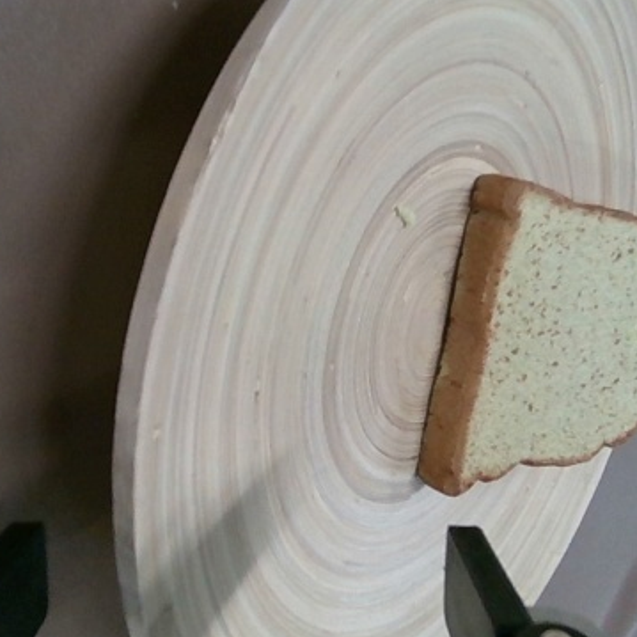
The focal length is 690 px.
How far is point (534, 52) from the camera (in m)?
0.235
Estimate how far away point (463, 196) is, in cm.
24.1
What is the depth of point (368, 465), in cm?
23.4
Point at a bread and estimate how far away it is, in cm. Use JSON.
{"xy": [566, 298], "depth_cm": 26.5}
